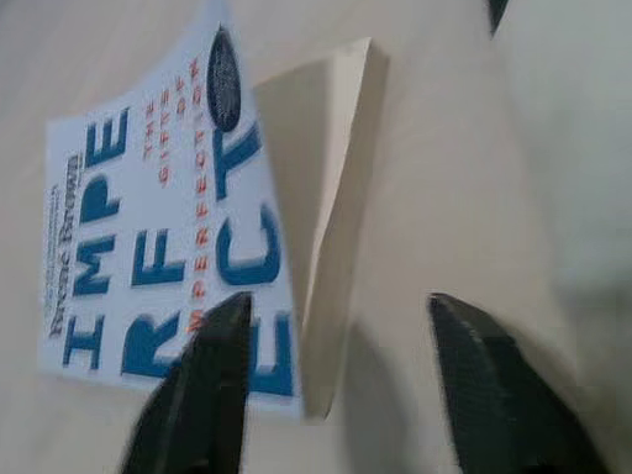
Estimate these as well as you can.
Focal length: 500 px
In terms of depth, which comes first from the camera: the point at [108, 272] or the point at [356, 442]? The point at [356, 442].
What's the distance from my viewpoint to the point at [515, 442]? Approximately 0.070 metres.
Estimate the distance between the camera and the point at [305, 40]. Approximately 0.212 metres.
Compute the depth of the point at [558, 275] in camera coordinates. Approximately 0.103 metres.
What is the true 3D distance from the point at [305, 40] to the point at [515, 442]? Approximately 0.183 metres.
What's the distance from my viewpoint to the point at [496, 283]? Approximately 0.115 metres.
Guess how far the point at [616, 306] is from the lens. Approximately 0.092 metres.
